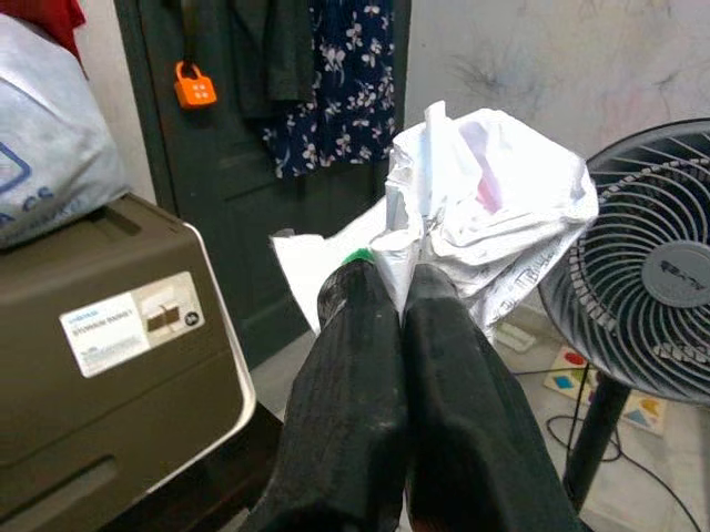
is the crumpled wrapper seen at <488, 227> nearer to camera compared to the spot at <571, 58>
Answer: Yes.
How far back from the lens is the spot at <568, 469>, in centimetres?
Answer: 67.7 centimetres.
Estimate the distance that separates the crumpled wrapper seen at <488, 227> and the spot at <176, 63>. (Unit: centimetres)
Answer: 86.0 centimetres.
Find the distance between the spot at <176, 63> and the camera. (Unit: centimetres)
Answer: 80.7 centimetres.
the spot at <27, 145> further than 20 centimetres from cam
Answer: Yes.
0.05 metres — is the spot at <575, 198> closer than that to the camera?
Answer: No.
